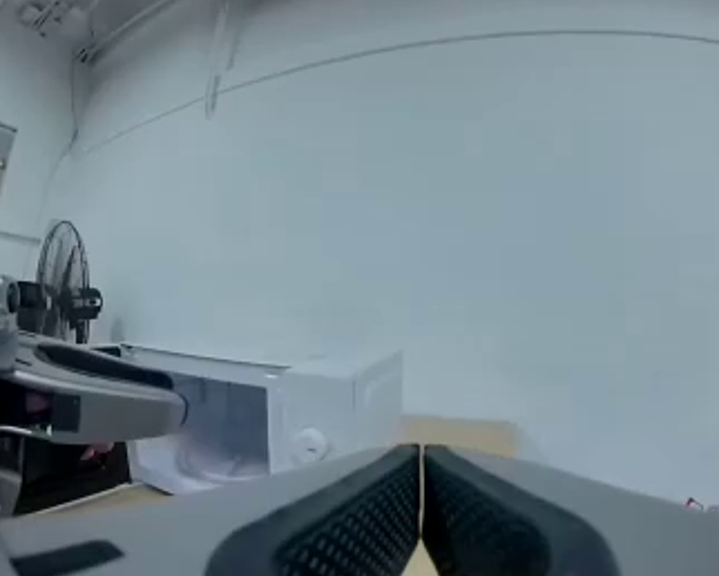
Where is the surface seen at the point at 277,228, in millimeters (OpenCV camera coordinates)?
(-313, -222, 1289)

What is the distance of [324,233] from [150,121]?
1.434 m

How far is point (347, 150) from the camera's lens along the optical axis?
1.202 m

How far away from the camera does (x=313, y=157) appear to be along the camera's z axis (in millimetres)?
1256

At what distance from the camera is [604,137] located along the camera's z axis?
841mm

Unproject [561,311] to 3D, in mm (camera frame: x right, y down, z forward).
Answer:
(583, 74, 868)

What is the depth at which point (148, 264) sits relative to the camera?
1.605 meters

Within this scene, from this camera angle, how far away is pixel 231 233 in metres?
1.385

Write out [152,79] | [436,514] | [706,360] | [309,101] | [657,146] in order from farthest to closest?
[152,79], [309,101], [657,146], [706,360], [436,514]

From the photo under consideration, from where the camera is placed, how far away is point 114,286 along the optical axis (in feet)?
5.651

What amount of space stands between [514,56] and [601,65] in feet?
1.043

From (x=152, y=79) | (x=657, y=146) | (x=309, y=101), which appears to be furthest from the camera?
(x=152, y=79)

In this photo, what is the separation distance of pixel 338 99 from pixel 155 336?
1335 mm

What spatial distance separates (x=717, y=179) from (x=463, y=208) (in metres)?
0.869

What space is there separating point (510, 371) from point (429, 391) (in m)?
0.255

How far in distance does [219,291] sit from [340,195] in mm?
636

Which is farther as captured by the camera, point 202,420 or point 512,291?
point 512,291

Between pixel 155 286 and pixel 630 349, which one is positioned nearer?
pixel 630 349

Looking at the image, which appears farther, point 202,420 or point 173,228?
point 173,228

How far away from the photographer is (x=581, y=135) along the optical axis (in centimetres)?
87.1

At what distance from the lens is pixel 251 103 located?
142.8 cm

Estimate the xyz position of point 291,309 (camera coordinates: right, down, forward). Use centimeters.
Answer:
(-24.6, 7.7, 123.4)

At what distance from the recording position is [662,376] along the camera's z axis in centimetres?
72.5
